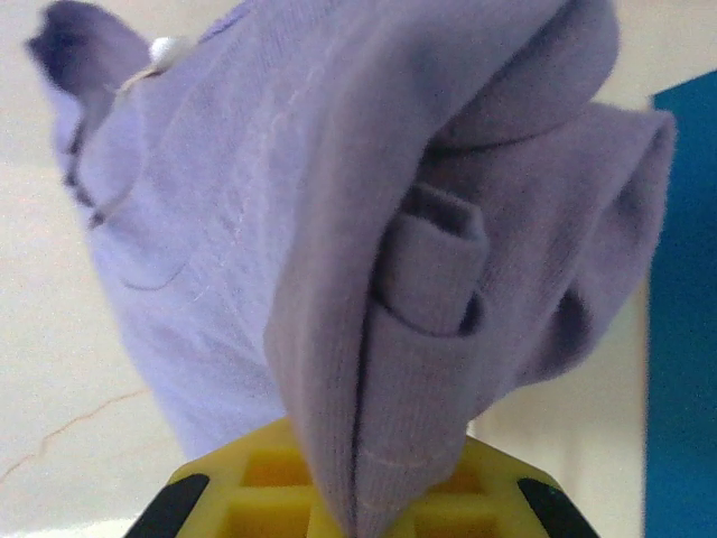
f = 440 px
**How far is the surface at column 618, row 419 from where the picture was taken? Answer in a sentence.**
It's roughly 24.2 cm from the lens.

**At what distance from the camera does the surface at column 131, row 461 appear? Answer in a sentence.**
The depth is 28.9 cm.

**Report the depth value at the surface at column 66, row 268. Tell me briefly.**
About 27.7 cm from the camera.

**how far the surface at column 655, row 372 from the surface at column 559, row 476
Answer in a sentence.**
The distance is about 10.6 cm.

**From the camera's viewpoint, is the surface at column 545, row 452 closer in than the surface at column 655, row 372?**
No

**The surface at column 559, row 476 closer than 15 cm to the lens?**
No

